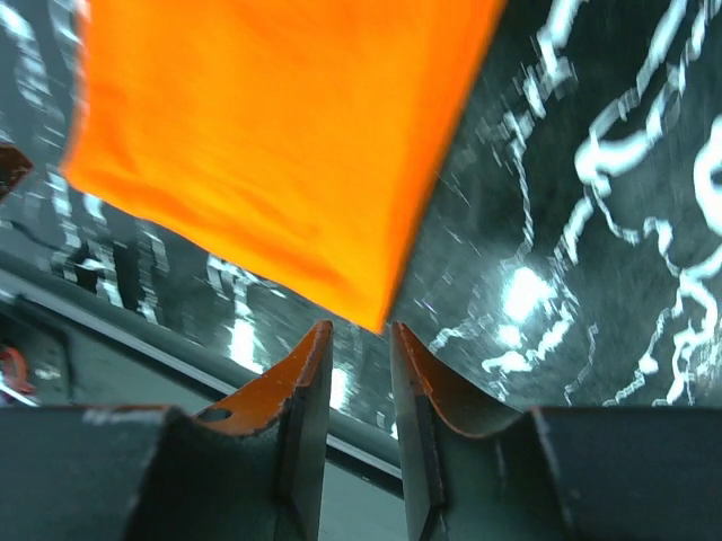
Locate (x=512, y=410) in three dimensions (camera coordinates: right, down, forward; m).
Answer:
(0.026, 0.024, 0.078)

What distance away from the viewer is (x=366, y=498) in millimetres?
288

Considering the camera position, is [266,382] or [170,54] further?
[170,54]

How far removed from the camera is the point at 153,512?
0.108 feet

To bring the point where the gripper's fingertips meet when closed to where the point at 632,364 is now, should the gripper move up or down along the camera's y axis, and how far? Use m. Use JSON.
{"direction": "down", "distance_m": 0.020}

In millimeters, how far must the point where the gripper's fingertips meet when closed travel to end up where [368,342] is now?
99

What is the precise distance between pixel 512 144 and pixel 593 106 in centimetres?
3.2

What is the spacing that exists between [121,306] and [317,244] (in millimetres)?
187

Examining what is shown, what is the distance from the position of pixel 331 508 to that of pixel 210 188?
0.746ft

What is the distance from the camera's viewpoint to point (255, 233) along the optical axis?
0.779 feet

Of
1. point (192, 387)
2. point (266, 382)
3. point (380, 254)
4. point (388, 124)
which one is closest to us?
point (266, 382)

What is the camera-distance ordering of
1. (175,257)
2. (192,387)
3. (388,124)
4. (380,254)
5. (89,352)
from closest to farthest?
1. (388,124)
2. (380,254)
3. (175,257)
4. (192,387)
5. (89,352)

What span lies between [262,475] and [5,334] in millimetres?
459

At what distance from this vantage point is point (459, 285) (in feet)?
0.703

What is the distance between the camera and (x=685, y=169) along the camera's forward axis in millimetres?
163

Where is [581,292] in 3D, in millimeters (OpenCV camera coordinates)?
(95, 8, 193)

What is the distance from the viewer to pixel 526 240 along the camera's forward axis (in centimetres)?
19.5

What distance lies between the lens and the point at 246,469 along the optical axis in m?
0.049

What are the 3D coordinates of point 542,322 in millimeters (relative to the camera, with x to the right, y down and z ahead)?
(82, 22, 205)

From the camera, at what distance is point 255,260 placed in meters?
0.244

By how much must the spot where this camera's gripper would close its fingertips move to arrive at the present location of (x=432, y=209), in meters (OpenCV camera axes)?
(0.033, -0.050, 0.058)

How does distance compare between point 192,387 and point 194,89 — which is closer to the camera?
point 194,89

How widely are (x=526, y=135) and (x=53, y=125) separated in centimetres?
29.5

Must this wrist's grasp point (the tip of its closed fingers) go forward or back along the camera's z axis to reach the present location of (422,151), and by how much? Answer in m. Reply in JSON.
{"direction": "forward", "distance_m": 0.043}

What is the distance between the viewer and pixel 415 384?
92 millimetres

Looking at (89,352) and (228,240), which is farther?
(89,352)

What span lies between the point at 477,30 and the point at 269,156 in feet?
0.358
